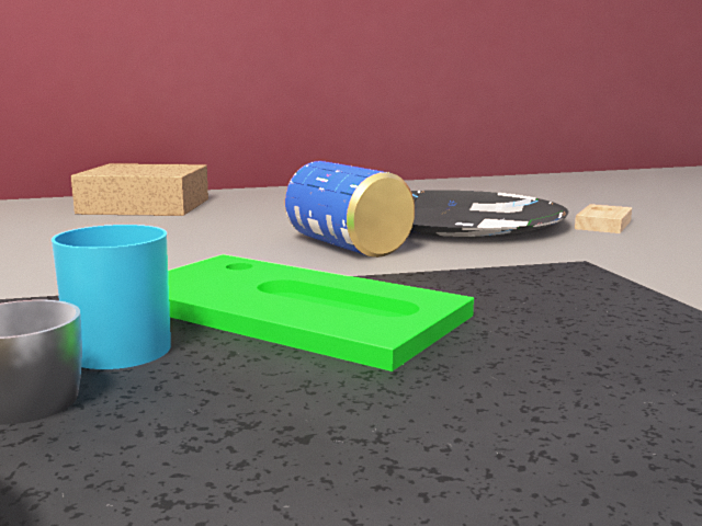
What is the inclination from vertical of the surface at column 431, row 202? 72 degrees
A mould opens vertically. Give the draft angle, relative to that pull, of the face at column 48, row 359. 3 degrees
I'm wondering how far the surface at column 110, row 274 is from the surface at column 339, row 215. 26.8 centimetres
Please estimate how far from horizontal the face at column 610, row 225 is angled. 90 degrees
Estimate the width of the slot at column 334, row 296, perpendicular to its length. 3.4 centimetres
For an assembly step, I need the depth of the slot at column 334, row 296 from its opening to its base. 0.9 centimetres
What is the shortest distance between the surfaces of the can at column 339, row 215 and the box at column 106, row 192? 17.4 centimetres
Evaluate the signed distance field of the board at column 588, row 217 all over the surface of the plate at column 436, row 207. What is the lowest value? 0.8 centimetres
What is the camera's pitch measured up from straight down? 76 degrees
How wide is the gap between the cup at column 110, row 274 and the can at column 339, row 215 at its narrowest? 21.3 centimetres
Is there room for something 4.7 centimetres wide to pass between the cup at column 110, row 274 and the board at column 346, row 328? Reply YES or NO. NO
